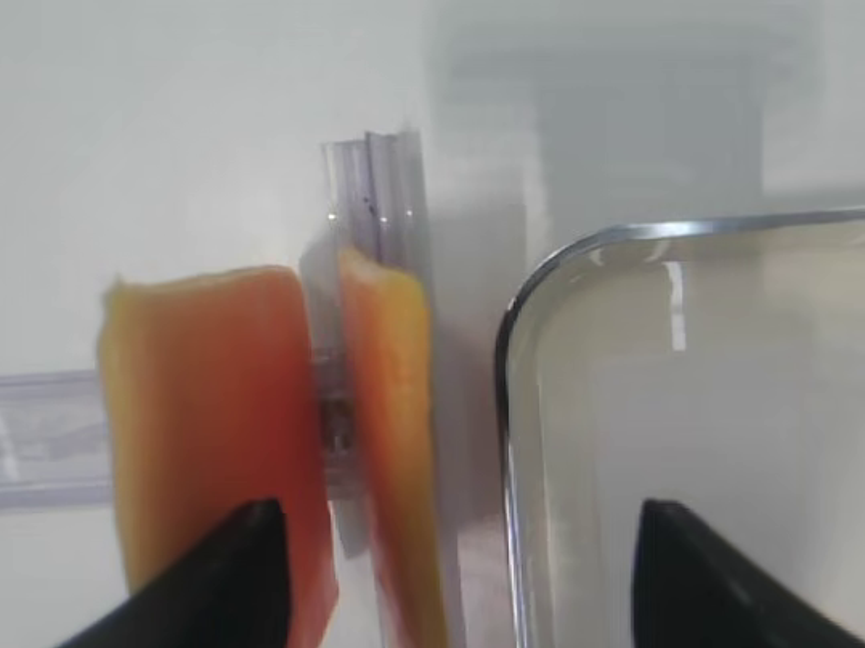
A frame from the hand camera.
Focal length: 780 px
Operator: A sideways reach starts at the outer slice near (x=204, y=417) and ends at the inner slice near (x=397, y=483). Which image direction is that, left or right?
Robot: Right.
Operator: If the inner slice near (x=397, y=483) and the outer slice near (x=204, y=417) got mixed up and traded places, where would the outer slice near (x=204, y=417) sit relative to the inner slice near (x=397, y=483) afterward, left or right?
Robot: Right.
